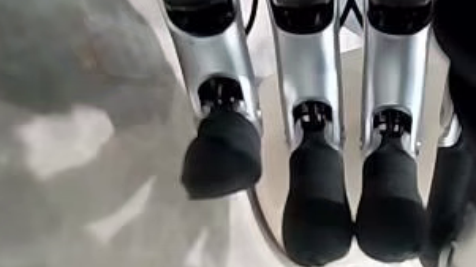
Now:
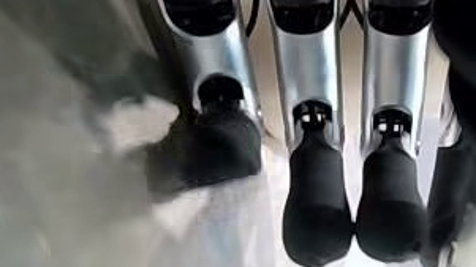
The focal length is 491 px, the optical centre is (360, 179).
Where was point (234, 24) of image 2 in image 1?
on the gripper
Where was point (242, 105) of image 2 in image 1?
on the gripper
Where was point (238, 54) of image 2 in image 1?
on the gripper
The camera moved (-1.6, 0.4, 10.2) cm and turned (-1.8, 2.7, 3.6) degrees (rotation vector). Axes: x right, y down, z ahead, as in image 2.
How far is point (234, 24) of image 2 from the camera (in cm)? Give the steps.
Match in image 1: it moves with the camera, so can't triangulate
Estimated depth ≈ 11.6 cm
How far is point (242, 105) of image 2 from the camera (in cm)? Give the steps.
Match in image 1: it moves with the camera, so can't triangulate
Estimated depth ≈ 12.7 cm
